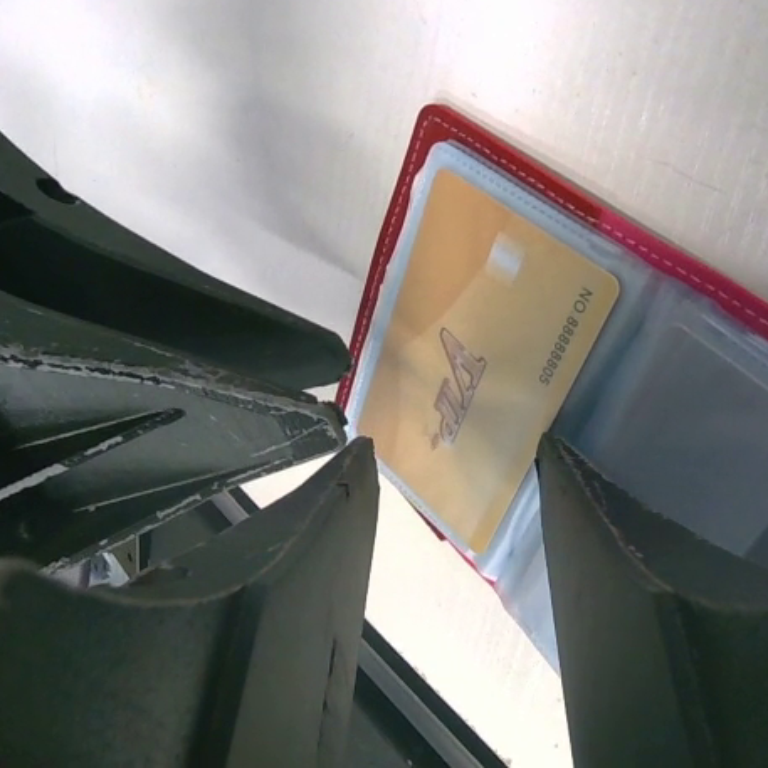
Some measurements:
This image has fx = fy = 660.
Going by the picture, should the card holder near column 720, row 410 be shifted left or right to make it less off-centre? Left
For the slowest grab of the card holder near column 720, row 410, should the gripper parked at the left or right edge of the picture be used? Left
